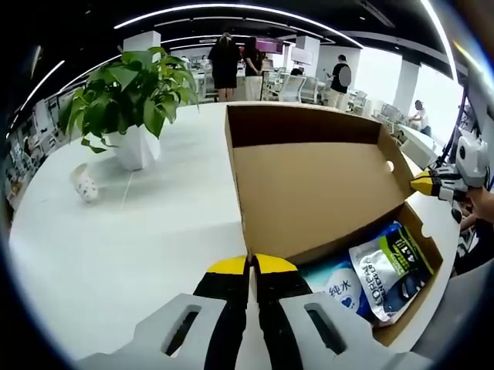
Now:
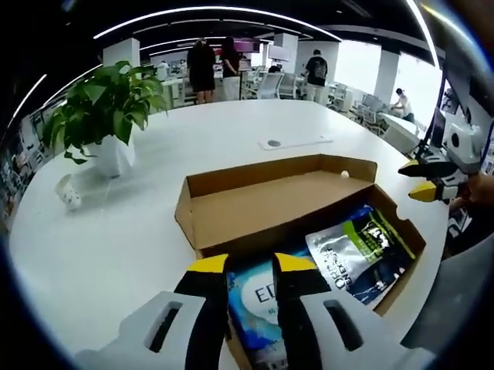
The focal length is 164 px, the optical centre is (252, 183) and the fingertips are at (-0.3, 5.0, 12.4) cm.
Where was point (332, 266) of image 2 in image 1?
[370, 278]
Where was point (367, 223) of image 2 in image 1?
[397, 239]
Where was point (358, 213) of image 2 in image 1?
[389, 229]
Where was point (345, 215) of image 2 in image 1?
[379, 230]
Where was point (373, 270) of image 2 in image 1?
[401, 283]
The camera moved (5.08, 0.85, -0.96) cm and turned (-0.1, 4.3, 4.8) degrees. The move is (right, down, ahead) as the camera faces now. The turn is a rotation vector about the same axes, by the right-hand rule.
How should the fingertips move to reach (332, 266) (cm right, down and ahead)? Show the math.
Match in image 1: (370, 278)
Lens distortion: too large to triangulate
Depth ≈ 15.5 cm
Right of the camera ≈ 9.3 cm
Down from the camera ≈ 9.7 cm
Offset = (right, down, depth) − fingertips = (9.3, 9.7, 15.5) − (-0.3, 5.0, 12.4) = (9.6, 4.7, 3.1) cm
Is that point where the fingertips would close? no
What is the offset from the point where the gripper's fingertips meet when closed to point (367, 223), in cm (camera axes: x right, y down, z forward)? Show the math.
Match in image 1: (397, 239)
Lens distortion: too large to triangulate
Depth ≈ 20.1 cm
Right of the camera ≈ 17.8 cm
Down from the camera ≈ 6.3 cm
Offset = (right, down, depth) − fingertips = (17.8, 6.3, 20.1) − (-0.3, 5.0, 12.4) = (18.1, 1.3, 7.7) cm
Is that point where the fingertips would close? no
